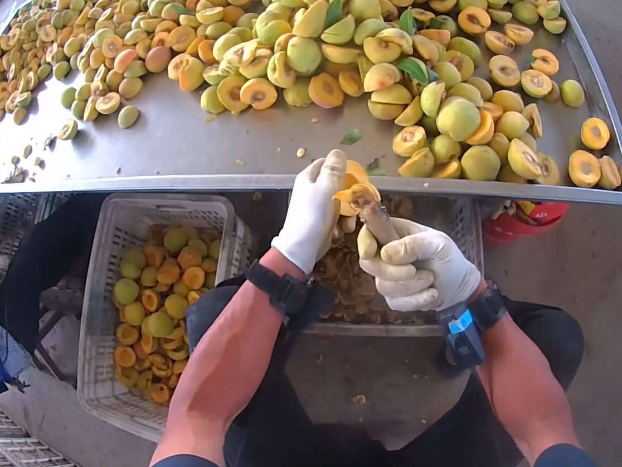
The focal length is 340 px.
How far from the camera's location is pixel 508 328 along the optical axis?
31.1 centimetres

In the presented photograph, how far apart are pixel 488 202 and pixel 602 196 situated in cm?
23.0

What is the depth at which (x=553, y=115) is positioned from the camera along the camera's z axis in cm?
48.5

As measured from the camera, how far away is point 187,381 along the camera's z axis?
314 millimetres

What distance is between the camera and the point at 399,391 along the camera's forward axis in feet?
2.504

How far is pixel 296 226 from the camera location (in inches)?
14.31

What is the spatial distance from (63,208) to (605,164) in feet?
4.316

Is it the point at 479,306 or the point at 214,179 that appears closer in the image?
the point at 479,306

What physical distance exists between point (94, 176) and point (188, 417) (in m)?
0.538

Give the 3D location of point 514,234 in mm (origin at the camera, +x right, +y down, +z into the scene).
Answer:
(453, 6, 666)

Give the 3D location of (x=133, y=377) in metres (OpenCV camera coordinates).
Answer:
(-0.446, 0.367, 0.725)

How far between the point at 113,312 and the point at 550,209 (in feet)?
3.350

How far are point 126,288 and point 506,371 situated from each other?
2.456ft

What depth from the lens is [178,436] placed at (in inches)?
10.68

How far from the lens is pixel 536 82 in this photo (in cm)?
46.0

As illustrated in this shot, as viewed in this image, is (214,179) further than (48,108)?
No

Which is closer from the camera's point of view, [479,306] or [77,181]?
[479,306]

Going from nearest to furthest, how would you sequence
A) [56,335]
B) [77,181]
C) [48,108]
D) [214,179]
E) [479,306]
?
1. [479,306]
2. [214,179]
3. [77,181]
4. [48,108]
5. [56,335]

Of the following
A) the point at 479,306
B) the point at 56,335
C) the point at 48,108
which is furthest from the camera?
the point at 56,335

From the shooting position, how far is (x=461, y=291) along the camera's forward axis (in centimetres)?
33.6

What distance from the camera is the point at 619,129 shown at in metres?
0.396

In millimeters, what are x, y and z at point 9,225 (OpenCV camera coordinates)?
(-1077, -15, 866)

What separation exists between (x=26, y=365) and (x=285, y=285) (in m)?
0.852
